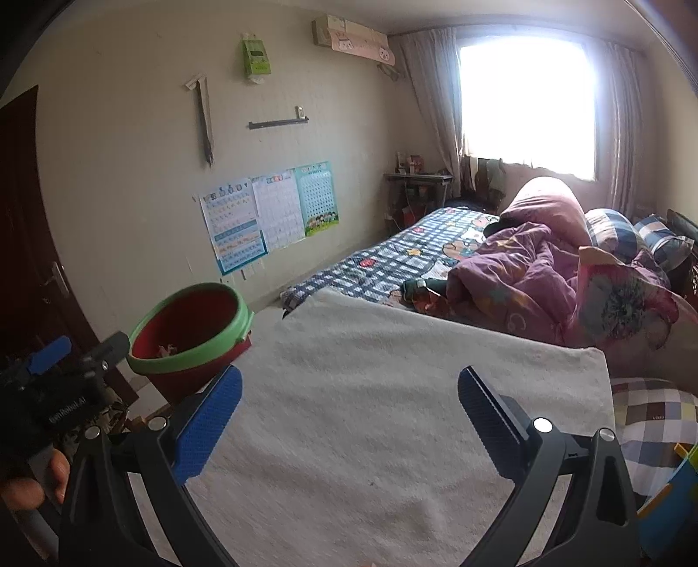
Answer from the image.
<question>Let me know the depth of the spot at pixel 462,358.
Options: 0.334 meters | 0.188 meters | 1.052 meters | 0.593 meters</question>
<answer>0.334 meters</answer>
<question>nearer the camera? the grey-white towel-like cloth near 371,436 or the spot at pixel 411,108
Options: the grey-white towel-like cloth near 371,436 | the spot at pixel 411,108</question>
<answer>the grey-white towel-like cloth near 371,436</answer>
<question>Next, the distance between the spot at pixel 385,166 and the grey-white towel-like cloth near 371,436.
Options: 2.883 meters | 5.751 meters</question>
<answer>2.883 meters</answer>
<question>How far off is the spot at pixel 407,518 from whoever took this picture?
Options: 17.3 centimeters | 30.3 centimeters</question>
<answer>17.3 centimeters</answer>
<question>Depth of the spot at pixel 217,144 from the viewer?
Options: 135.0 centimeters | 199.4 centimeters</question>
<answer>135.0 centimeters</answer>
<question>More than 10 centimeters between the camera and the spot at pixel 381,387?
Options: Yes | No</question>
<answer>Yes</answer>
